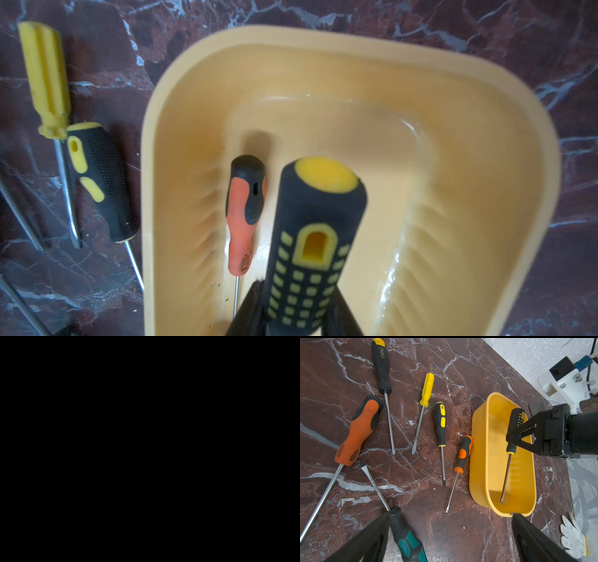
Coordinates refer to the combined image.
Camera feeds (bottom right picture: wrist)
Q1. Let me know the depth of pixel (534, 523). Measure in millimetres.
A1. 376 millimetres

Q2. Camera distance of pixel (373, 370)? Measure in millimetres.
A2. 217 millimetres

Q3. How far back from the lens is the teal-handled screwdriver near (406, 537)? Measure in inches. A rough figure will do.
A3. 7 inches

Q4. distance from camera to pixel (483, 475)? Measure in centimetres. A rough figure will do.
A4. 23 centimetres

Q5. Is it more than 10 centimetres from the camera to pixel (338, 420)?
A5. yes

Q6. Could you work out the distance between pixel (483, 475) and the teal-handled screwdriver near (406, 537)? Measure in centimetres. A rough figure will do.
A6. 15 centimetres

